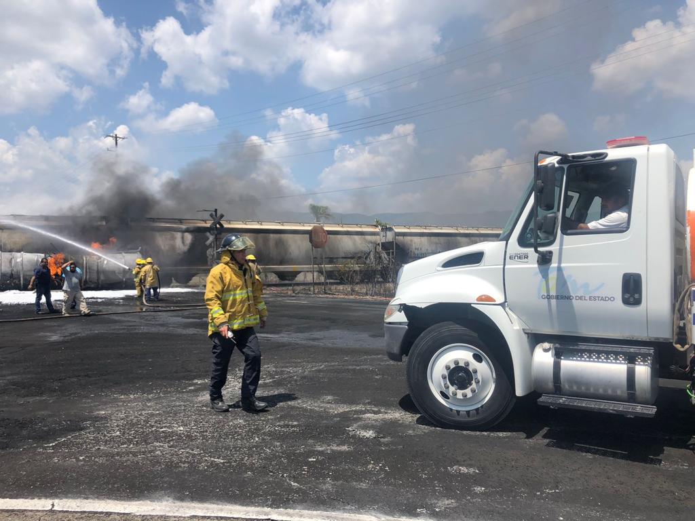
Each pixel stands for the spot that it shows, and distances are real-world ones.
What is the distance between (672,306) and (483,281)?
149 cm

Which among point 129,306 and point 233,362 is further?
point 129,306

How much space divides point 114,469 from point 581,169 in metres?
4.50

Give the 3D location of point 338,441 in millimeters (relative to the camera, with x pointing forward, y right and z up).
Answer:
(4734, -79, -1568)

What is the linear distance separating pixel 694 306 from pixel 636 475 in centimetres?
134

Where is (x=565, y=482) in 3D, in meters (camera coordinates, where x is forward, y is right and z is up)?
(3.88, 1.54, -1.57)

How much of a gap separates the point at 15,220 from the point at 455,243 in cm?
2902

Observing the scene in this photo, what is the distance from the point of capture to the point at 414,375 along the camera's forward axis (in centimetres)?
517

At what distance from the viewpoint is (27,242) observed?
28656 mm

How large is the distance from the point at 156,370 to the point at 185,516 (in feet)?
16.6

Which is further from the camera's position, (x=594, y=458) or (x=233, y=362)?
(x=233, y=362)

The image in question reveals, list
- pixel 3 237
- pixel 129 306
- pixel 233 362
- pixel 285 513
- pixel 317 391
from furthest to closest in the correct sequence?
pixel 3 237 > pixel 129 306 > pixel 233 362 > pixel 317 391 > pixel 285 513

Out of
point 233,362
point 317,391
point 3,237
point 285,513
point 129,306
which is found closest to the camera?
point 285,513

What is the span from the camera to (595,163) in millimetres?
4672

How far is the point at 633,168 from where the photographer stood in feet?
14.7

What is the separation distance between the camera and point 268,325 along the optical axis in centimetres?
1381

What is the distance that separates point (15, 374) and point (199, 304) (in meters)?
11.9

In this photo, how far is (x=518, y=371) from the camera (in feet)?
15.4

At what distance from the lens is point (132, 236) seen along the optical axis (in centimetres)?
3130

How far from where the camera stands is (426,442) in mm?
4715

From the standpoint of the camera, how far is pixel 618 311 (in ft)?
14.4

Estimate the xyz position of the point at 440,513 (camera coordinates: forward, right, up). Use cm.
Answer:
(342, 58, -158)

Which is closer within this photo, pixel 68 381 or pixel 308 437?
pixel 308 437
